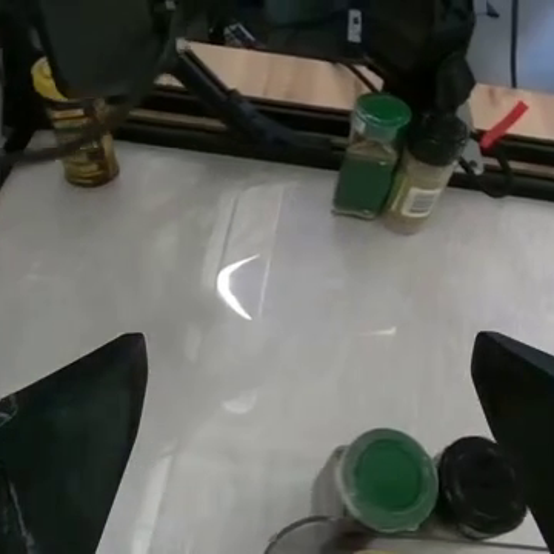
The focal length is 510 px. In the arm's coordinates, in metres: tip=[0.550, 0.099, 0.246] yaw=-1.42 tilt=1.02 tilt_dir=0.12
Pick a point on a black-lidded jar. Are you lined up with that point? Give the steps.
Black-lidded jar: at (480, 508)
Where the gripper would land if it went straight down: below the image
Gap right in the image ≈ 0.093 m
Gap up in the image ≈ 0.005 m
Image right, in the arm's axes = (cos(yaw), sin(yaw)) = (cos(-1.42), sin(-1.42)) = (0.150, -0.989)
Image up, in the arm's axes = (-sin(yaw), cos(yaw)) = (0.989, 0.150)
Move = gap right × image right + gap up × image up = 0.093 × (0.150, -0.989) + 0.005 × (0.989, 0.150) = (0.019, -0.091) m
New position = tip + move = (0.550, 0.099) + (0.019, -0.091) = (0.569, 0.008) m
Length of the move = √(0.019² + (-0.091)²) = 0.093 m
Lined up (within 0.02 m)? 0.093 ≥ 0.02, so no
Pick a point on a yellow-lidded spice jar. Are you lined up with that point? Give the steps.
Yellow-lidded spice jar: at (90, 163)
Where the gripper would land if it went straight down: below the image
Gap right in the image ≈ -0.160 m
Gap up in the image ≈ 0.291 m
Image right, in the arm's axes = (cos(yaw), sin(yaw)) = (cos(-1.42), sin(-1.42)) = (0.150, -0.989)
Image up, in the arm's axes = (-sin(yaw), cos(yaw)) = (0.989, 0.150)
Move = gap right × image right + gap up × image up = -0.160 × (0.150, -0.989) + 0.291 × (0.989, 0.150) = (0.264, 0.202) m
New position = tip + move = (0.550, 0.099) + (0.264, 0.202) = (0.814, 0.301) m
Length of the move = √(0.264² + 0.202²) = 0.332 m
Lined up (within 0.02 m)? 0.332 ≥ 0.02, so no
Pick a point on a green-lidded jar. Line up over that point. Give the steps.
Green-lidded jar: at (380, 114)
Where the gripper would land if it went straight down: below the image
Gap right in the image ≈ 0.078 m
Gap up in the image ≈ 0.285 m
Image right, in the arm's axes = (cos(yaw), sin(yaw)) = (cos(-1.42), sin(-1.42)) = (0.150, -0.989)
Image up, in the arm's axes = (-sin(yaw), cos(yaw)) = (0.989, 0.150)
Move = gap right × image right + gap up × image up = 0.078 × (0.150, -0.989) + 0.285 × (0.989, 0.150) = (0.294, -0.034) m
New position = tip + move = (0.550, 0.099) + (0.294, -0.034) = (0.844, 0.065) m
Length of the move = √(0.294² + (-0.034)²) = 0.296 m
Lined up before moving (within 0.02 m)? 0.296 ≥ 0.02, so no
